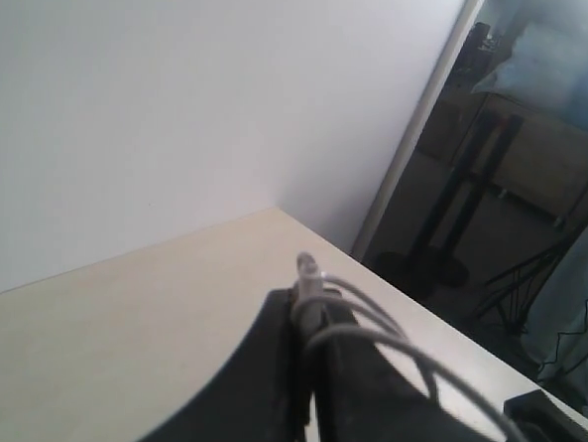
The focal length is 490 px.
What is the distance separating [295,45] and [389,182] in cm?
75.1

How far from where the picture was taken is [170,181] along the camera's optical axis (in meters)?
0.709

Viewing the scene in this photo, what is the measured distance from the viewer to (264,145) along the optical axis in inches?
33.50

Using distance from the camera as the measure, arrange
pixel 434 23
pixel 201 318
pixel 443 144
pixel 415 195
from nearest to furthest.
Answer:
pixel 201 318 < pixel 434 23 < pixel 415 195 < pixel 443 144

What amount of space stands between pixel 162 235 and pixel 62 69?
12.72 inches

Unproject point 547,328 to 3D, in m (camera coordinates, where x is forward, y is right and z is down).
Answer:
(1.965, 1.003, 0.421)

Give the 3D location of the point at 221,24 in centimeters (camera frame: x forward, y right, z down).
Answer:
(62.4, -9.4, -25.5)

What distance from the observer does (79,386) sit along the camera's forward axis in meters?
0.515

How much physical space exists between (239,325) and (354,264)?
304mm

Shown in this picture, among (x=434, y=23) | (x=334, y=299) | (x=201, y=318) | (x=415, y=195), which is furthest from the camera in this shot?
(x=415, y=195)

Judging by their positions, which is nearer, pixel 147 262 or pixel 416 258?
pixel 147 262

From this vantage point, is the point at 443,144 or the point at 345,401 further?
the point at 443,144

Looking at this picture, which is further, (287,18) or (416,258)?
(416,258)

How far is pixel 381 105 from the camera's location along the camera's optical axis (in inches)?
45.29

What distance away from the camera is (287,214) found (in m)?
0.986

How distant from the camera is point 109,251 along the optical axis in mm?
689

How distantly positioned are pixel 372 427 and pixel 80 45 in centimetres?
52.6

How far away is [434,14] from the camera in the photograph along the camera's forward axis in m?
1.113

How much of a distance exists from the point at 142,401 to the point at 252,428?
1.667ft

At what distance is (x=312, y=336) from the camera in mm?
97

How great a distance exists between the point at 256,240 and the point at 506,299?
71.70 inches

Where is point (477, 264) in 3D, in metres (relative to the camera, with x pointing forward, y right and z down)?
(2.797, 1.043, 0.246)

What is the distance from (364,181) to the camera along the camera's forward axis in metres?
1.325
